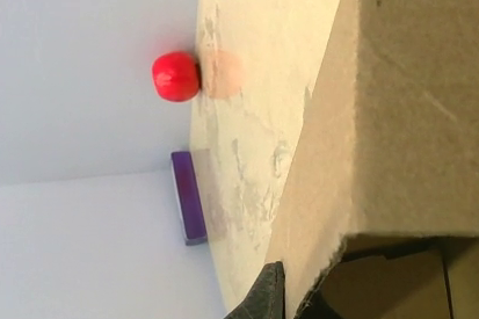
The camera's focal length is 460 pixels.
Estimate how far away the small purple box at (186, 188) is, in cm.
96.5
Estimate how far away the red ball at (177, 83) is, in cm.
68.1
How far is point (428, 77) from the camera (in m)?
0.071
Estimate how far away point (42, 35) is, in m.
0.638
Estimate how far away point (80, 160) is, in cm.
89.0
